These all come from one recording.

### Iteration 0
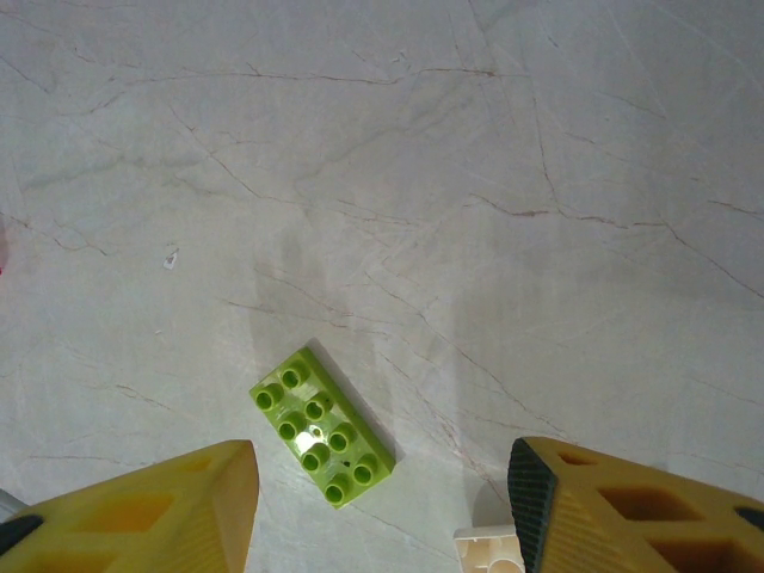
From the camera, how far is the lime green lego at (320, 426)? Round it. 19 centimetres

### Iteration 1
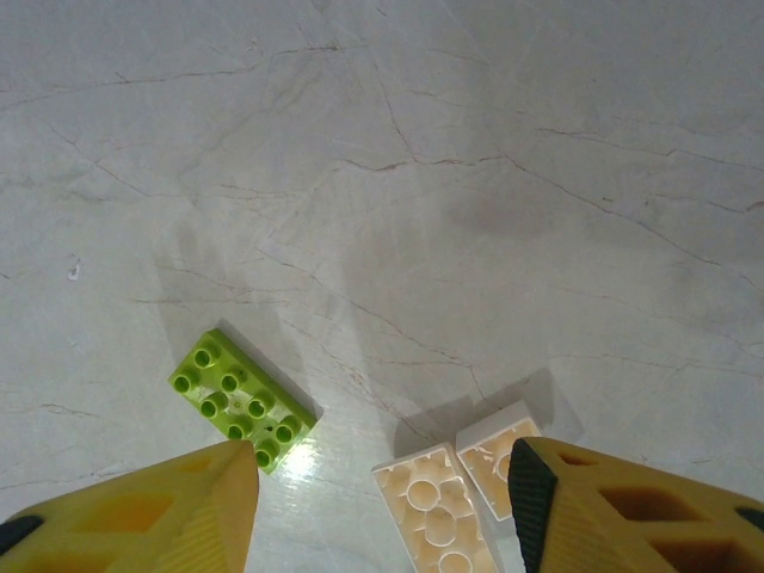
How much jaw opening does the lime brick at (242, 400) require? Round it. 3 centimetres
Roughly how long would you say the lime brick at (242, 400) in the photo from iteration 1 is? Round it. 6 centimetres
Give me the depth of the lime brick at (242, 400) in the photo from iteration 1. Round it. 20 centimetres
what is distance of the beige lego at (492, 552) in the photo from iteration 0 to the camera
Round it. 17 centimetres
